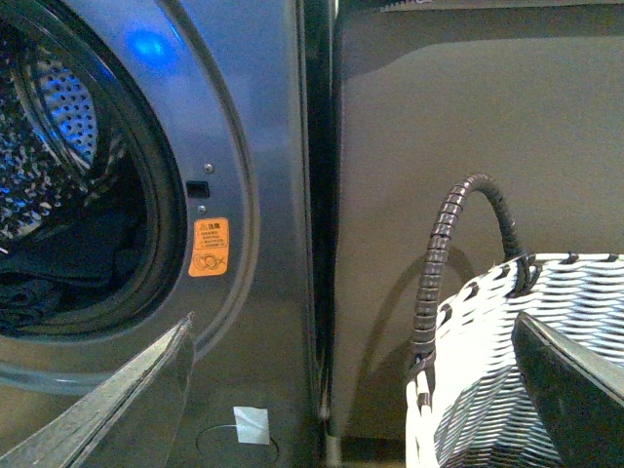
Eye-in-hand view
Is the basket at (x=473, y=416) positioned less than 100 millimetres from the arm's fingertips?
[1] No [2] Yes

1

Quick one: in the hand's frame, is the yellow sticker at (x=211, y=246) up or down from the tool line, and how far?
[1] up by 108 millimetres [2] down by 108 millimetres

2

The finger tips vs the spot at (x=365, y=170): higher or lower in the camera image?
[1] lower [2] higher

1

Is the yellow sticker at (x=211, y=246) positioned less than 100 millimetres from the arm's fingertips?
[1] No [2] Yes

1

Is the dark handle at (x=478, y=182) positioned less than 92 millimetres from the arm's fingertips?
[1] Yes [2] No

2

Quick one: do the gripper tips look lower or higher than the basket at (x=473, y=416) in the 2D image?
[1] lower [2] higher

2

